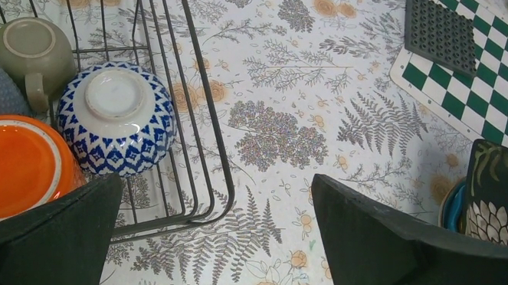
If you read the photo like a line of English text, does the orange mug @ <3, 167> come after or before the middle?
Before
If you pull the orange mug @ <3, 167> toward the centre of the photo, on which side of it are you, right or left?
Right
